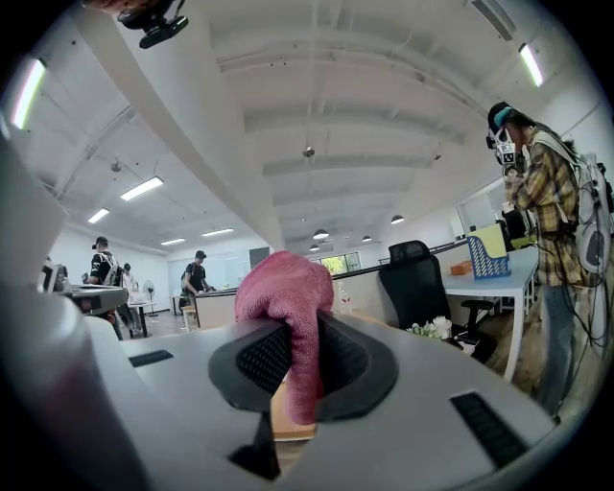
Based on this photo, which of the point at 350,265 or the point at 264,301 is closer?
the point at 264,301

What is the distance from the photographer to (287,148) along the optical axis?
2.843 meters

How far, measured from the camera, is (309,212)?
5666 mm

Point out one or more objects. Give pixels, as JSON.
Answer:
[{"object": "pink cloth", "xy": [288, 288]}]

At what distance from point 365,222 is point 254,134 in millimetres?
6215

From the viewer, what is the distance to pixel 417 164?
12.191 feet

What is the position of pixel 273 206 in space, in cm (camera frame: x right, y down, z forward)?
(-120.8, -121.1, 493.5)

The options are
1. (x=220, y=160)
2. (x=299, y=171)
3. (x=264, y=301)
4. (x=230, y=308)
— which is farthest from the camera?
(x=299, y=171)

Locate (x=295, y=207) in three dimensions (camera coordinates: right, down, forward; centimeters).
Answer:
(-45.4, -122.8, 520.8)

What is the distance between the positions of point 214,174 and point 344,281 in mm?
1580

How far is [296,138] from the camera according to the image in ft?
8.616

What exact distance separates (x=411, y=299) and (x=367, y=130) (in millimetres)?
3321

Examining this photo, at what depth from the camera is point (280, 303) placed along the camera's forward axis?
0.089m

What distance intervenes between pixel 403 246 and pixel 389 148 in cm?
355.0

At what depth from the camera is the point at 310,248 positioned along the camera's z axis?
725.0 cm

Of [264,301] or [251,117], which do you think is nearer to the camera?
[264,301]

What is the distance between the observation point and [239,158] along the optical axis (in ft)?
6.539

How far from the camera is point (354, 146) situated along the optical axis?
3.029 metres
